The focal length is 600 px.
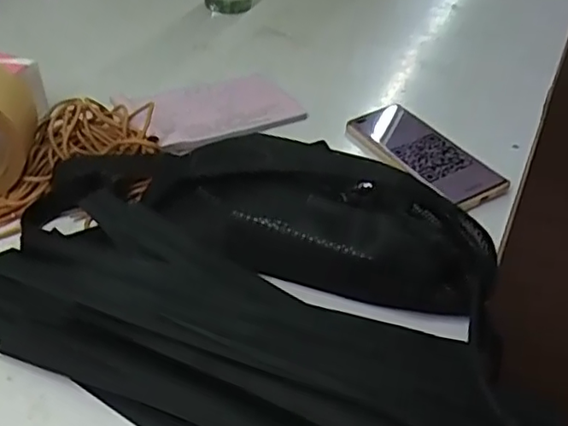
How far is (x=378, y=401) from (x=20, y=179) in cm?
35.5

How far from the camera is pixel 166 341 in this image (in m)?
0.407

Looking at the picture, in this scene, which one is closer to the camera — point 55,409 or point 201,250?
point 55,409

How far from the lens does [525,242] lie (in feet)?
6.021

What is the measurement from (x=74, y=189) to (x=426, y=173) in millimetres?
332

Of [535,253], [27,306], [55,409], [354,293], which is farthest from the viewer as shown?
[535,253]

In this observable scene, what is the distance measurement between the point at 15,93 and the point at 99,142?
8.9 cm

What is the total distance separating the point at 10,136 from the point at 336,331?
31.6cm

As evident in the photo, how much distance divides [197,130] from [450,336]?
1.045 feet

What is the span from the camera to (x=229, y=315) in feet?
1.456

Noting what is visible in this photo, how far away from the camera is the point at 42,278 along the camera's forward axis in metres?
0.440

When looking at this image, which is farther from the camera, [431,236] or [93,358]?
[431,236]

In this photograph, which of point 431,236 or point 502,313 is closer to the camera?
point 431,236

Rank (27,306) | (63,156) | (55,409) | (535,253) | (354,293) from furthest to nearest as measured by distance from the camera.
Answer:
(535,253), (63,156), (354,293), (27,306), (55,409)

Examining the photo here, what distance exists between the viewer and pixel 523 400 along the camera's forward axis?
1.904 meters

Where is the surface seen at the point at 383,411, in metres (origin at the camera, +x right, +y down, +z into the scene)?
(0.063, 0.127, 0.388)

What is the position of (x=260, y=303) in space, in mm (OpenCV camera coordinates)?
(-19, 69, 458)

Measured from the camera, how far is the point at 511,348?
1881 millimetres

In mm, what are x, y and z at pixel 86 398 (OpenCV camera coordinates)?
(-132, 124, 394)

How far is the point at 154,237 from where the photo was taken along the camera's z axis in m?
0.481

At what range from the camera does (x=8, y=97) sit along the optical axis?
52.4cm

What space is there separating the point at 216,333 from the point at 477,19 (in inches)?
31.95

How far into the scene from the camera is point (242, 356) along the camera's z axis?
40.5 cm
